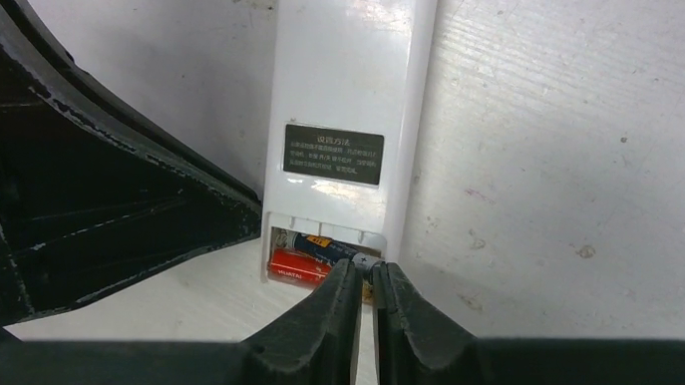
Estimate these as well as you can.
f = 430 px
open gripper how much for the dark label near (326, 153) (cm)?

1.7 centimeters

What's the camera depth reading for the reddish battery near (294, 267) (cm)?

16.9 centimeters

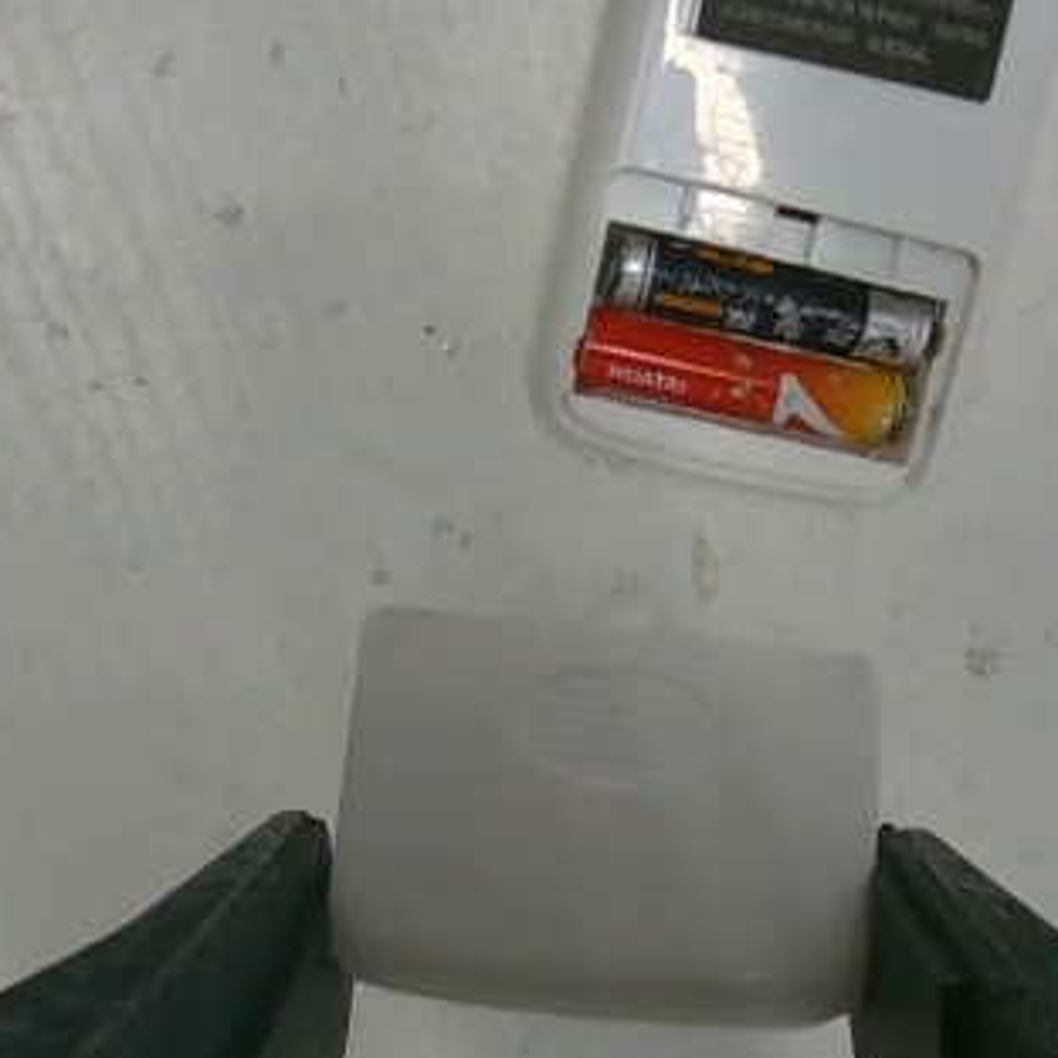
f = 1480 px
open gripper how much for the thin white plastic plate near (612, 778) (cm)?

4.7 centimeters

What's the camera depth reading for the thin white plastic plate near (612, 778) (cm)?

13.1 centimeters

